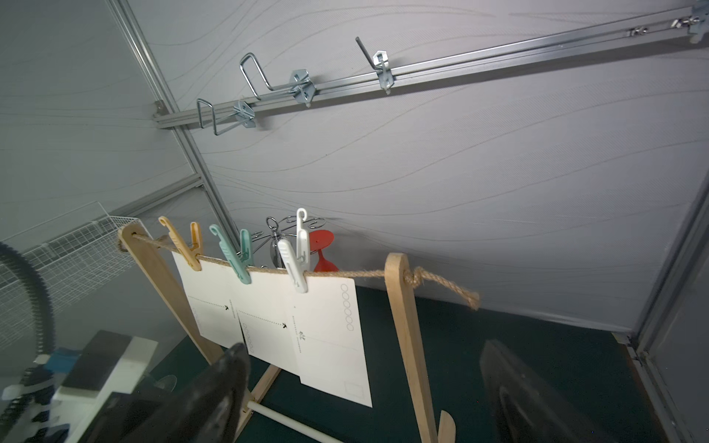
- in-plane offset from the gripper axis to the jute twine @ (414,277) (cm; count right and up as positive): (4.0, -4.1)
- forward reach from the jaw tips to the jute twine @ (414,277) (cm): 9.4
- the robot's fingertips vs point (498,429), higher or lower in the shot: higher
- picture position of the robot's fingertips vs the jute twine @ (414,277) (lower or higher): lower
